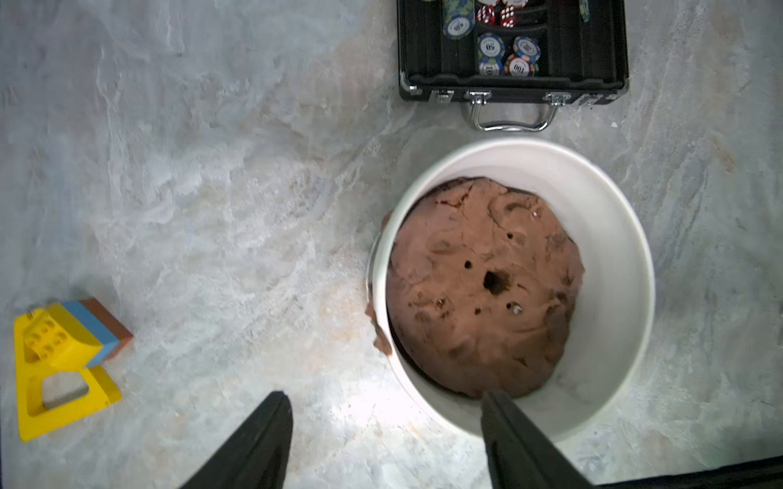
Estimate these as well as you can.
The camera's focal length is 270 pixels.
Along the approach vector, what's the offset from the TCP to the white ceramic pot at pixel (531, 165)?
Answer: 17.2 cm.
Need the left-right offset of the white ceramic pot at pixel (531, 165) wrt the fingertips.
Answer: 12.1 cm to the right.
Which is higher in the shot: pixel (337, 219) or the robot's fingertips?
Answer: Pixel (337, 219).
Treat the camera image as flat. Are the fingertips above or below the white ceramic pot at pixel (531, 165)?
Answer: Below.
